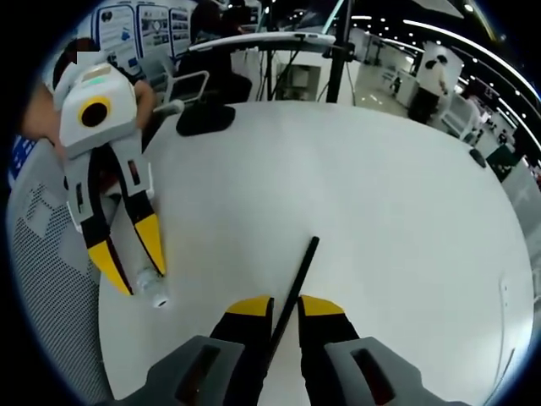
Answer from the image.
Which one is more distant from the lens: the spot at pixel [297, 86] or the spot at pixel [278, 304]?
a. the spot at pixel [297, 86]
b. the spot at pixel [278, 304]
a. the spot at pixel [297, 86]
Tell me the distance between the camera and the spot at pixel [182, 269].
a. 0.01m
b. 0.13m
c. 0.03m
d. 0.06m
b. 0.13m
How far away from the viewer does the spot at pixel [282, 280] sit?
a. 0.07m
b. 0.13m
b. 0.13m
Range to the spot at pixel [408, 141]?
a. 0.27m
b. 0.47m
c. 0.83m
a. 0.27m
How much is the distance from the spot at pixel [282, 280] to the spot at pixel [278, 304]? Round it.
0.02m
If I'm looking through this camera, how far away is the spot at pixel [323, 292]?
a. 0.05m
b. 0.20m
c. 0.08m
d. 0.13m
d. 0.13m
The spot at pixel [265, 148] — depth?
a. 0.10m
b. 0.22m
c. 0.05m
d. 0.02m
b. 0.22m
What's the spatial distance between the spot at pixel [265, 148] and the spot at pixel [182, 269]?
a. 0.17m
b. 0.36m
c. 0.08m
a. 0.17m
